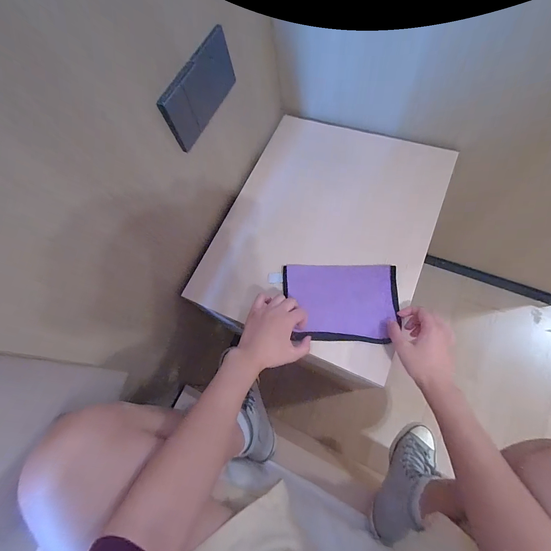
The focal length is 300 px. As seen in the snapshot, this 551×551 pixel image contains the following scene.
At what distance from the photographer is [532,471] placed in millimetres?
340

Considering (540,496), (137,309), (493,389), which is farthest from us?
(493,389)

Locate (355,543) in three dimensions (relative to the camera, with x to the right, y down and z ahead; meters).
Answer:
(0.126, 0.424, 0.468)

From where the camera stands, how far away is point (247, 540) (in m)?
0.36

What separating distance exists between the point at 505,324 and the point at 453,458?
0.80 meters

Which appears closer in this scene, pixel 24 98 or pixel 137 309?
pixel 24 98

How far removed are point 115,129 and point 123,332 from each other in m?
0.28

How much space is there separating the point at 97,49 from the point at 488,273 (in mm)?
1164

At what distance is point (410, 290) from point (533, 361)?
686mm

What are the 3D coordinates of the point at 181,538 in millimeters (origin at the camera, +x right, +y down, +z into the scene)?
(-86, 240, 270)

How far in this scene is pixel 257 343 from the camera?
1.425ft

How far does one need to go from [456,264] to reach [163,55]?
3.552 ft

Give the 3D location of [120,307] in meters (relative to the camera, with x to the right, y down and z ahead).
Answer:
(-0.224, 0.046, 0.427)

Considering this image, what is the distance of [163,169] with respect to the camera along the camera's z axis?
16.98 inches

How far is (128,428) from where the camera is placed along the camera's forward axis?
1.062ft

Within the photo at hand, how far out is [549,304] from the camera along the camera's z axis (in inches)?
35.73

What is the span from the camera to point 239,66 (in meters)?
0.50

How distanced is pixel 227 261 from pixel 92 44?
0.37 m

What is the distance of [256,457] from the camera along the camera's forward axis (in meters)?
0.60

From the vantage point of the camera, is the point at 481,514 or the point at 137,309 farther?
the point at 137,309

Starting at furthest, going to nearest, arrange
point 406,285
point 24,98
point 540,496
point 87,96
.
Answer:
1. point 406,285
2. point 540,496
3. point 87,96
4. point 24,98

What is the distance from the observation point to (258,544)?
36.3cm

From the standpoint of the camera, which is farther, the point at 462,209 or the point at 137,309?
the point at 462,209
